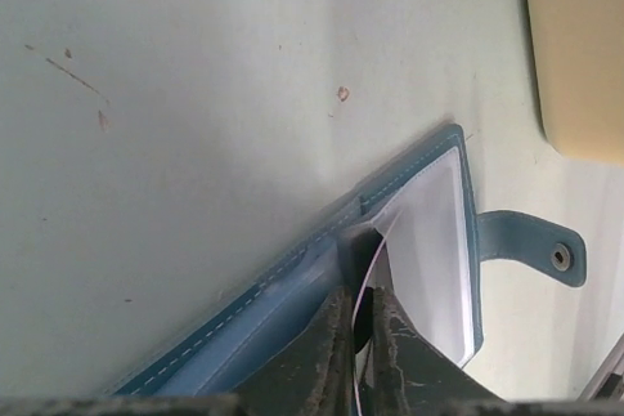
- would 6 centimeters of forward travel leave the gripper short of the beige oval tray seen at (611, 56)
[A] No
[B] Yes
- [B] Yes
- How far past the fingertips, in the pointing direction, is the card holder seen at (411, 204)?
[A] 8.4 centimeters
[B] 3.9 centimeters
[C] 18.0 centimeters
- [B] 3.9 centimeters
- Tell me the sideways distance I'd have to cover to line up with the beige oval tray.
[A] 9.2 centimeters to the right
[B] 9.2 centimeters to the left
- [A] 9.2 centimeters to the right
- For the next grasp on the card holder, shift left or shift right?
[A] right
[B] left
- [A] right
